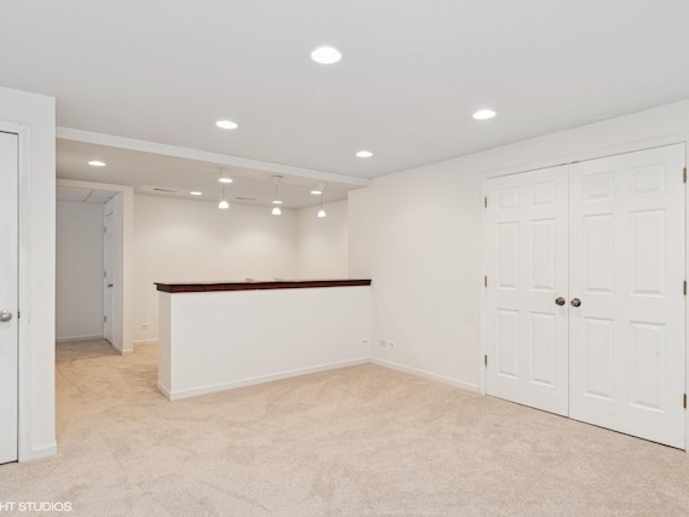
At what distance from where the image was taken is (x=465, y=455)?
292 cm

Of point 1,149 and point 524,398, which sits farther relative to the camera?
point 524,398

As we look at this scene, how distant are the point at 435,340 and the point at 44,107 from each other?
4064 millimetres

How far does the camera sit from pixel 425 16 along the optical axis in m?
2.00

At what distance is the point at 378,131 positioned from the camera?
3.74m

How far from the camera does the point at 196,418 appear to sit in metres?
3.71

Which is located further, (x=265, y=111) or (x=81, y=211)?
(x=81, y=211)

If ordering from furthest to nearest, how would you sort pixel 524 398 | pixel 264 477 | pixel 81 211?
pixel 81 211 > pixel 524 398 > pixel 264 477

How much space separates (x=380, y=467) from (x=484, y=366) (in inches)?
77.6

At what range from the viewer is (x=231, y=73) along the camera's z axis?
8.67 feet

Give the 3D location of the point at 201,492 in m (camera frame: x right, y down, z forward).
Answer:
(-0.81, 1.33, 2.50)

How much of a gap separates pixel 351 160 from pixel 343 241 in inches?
125

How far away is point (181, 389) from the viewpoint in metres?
4.29

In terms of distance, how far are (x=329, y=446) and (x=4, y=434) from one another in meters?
2.13

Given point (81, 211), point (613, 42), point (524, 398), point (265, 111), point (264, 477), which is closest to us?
point (613, 42)

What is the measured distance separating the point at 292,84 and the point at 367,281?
3341mm

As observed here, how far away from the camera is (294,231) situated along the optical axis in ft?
29.7

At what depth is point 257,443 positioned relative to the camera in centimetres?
316

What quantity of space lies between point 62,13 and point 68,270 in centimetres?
620

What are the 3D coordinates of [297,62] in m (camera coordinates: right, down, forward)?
(-0.27, -1.12, 2.49)

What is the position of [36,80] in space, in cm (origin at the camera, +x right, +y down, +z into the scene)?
(-192, -111, 279)

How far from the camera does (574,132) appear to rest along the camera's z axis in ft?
11.8
